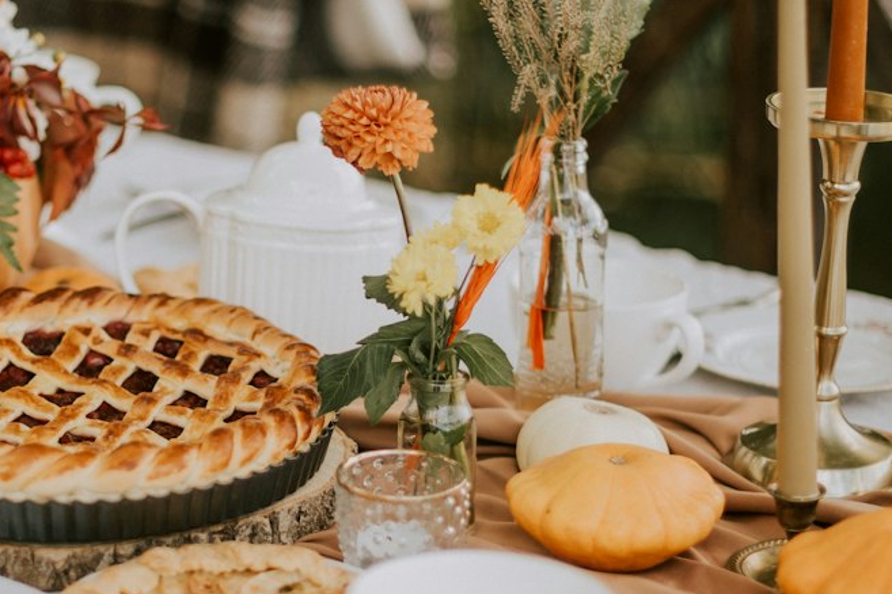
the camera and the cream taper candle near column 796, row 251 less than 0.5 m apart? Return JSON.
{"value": false}
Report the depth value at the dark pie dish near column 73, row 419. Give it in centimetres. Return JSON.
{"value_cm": 145.4}
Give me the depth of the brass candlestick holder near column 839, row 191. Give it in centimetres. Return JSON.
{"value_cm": 145.8}
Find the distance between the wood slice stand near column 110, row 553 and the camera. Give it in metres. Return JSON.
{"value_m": 1.406}
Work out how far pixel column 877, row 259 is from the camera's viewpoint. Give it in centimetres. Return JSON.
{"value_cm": 377.8}
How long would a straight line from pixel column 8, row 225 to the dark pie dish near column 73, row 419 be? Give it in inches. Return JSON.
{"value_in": 10.2}
